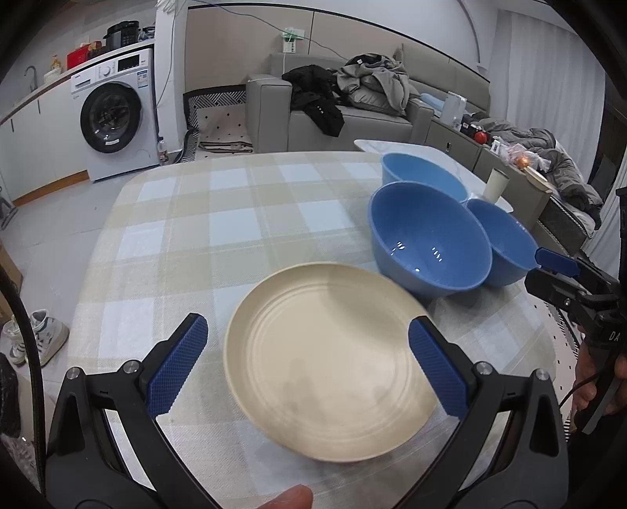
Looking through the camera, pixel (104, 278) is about 0.287m away.
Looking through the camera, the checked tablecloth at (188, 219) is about 0.414m away.
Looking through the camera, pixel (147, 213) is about 0.416m away.
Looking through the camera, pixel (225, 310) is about 0.292m away.
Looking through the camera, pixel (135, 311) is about 0.262m away.
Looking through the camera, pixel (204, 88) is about 2.113m away.
